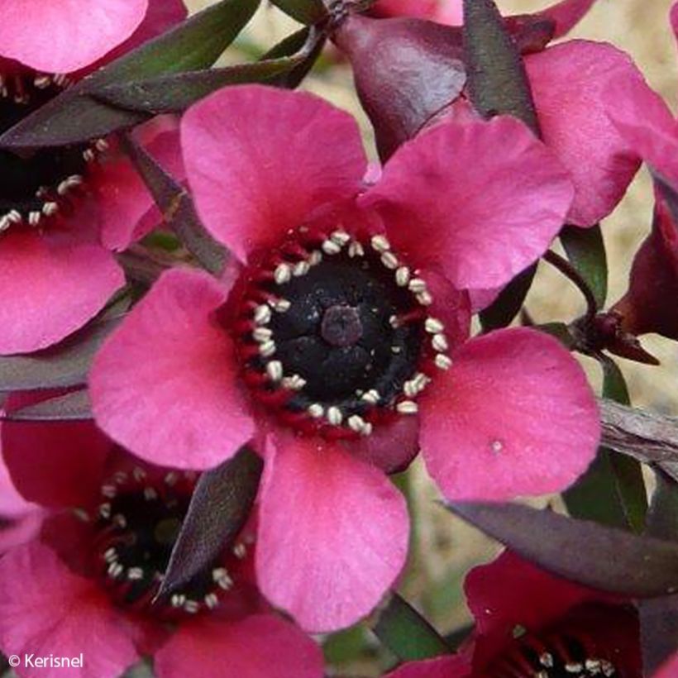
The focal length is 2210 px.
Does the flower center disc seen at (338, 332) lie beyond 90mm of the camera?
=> no
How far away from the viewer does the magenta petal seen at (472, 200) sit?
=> 65mm
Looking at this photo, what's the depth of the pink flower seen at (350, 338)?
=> 67mm
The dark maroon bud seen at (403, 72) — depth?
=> 69mm
